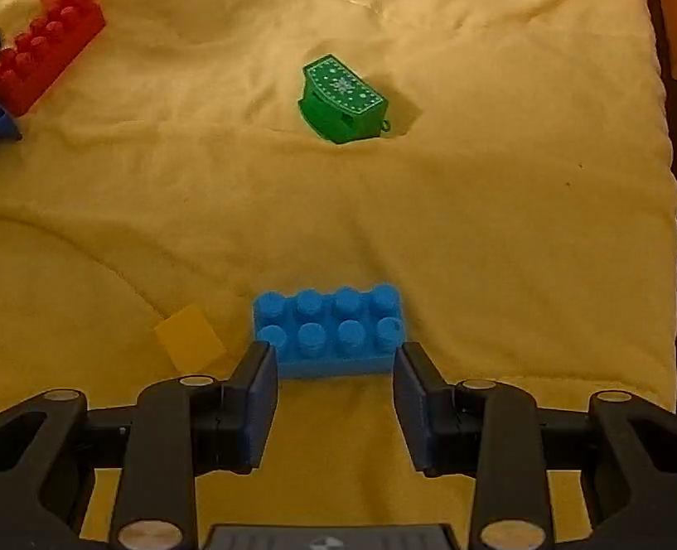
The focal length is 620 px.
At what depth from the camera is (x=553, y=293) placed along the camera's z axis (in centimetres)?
22.0

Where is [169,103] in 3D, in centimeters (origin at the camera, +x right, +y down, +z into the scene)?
(-7.7, -7.7, 26.6)

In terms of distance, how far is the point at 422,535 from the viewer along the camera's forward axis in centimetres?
6.1

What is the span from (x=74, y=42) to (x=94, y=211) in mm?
109

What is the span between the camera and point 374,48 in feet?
0.920

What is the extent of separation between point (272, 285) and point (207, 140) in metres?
0.076

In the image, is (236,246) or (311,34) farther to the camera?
(311,34)

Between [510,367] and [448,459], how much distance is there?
0.116 meters

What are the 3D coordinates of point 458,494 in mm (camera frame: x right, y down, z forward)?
(38, 72, 189)

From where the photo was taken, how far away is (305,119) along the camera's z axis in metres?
0.260

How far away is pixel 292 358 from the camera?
0.636 feet

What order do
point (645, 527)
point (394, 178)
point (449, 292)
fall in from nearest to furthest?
1. point (645, 527)
2. point (449, 292)
3. point (394, 178)

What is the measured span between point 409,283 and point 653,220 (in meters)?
0.108

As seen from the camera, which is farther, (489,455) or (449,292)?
(449,292)

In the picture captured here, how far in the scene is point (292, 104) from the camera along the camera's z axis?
0.265 meters

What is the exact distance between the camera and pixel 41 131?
261 mm

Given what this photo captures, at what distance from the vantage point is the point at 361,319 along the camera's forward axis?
0.659 feet

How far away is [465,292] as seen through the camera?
0.728ft

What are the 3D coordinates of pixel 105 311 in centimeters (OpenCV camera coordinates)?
(-8.6, 1.5, 21.8)

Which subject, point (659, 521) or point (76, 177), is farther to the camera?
point (76, 177)

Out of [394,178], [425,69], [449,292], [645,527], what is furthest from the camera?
[425,69]

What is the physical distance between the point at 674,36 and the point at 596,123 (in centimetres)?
10.4

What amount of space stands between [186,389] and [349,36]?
23.3 centimetres
